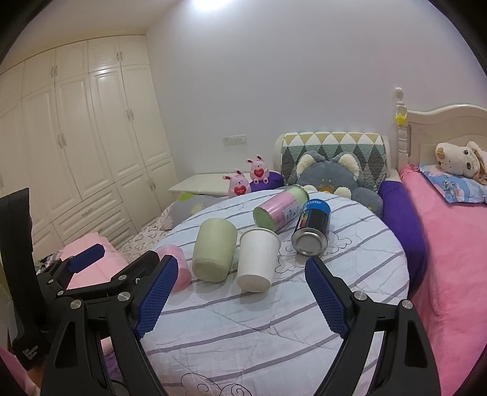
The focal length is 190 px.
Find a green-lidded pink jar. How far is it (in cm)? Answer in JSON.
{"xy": [278, 210], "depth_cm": 37.6}
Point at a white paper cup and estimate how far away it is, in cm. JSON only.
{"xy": [259, 244], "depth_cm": 28.7}
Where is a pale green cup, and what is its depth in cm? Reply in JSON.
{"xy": [213, 250], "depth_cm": 29.5}
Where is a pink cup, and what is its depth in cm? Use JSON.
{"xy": [183, 281], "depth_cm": 29.5}
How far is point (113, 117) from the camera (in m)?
1.386
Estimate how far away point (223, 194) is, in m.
1.320
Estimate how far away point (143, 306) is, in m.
0.066
